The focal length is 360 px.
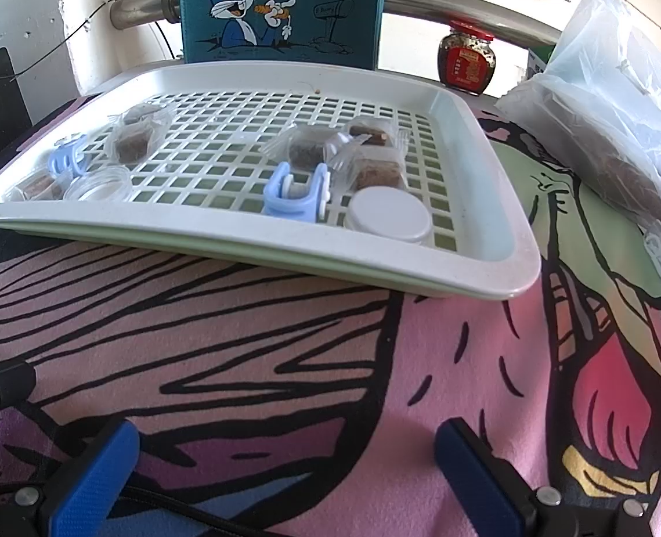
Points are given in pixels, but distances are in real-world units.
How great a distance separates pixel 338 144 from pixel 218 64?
207 millimetres

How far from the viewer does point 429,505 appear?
9.2cm

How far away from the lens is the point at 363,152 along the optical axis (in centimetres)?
17.8

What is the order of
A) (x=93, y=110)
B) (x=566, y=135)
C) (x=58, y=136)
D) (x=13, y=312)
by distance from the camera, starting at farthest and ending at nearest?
(x=566, y=135)
(x=93, y=110)
(x=58, y=136)
(x=13, y=312)

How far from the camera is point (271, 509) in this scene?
0.288 ft

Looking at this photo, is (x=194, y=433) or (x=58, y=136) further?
(x=58, y=136)

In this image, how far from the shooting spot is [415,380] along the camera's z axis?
0.408 feet

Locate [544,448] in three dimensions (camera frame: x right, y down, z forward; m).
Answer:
(0.085, 0.064, 0.106)

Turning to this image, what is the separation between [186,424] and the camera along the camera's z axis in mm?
104

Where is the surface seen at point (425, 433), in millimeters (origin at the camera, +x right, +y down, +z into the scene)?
(34, 55, 110)

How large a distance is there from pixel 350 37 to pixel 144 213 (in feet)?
1.244

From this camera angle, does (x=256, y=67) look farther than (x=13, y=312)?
Yes

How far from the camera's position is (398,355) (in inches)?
5.18

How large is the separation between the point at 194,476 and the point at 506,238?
14.9 cm

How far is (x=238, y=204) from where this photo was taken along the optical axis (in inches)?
6.65

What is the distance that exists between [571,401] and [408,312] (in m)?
0.085

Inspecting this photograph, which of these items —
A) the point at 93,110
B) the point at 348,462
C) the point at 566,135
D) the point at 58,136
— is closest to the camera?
the point at 348,462

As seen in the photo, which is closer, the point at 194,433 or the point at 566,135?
the point at 194,433

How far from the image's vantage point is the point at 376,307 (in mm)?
147

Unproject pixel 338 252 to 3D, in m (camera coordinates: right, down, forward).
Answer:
(0.003, -0.005, 0.114)

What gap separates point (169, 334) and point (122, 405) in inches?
1.34

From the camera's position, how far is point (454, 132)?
0.236 m

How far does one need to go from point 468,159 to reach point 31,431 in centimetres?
26.1
